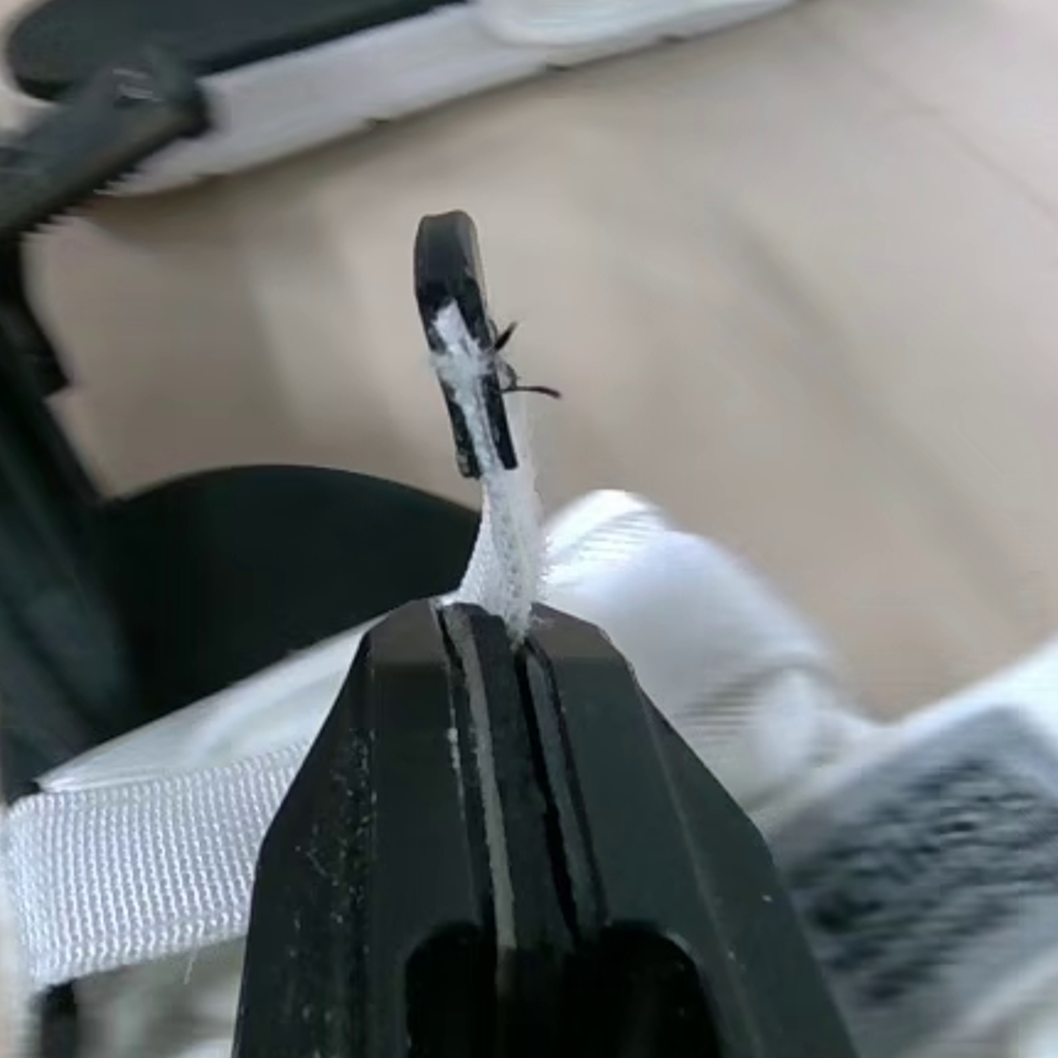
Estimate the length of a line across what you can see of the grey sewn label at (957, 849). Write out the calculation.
Real size ≈ 2.2 cm
Endpoints: (898, 755), (1027, 962)
Size in pixels = √((1027 − 898)² + (962 − 755)²) = 244 px
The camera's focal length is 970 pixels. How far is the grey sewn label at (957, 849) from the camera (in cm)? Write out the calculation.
Distance = focal length × real size / size in pixels = 970 × 2.2 / 244 = 8.7 cm
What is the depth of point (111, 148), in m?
0.12
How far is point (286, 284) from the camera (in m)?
0.22
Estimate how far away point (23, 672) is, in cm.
12.9
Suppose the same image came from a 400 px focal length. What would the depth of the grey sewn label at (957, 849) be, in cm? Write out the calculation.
Distance = focal length × real size / size in pixels = 400 × 2.2 / 244 = 3.6 cm
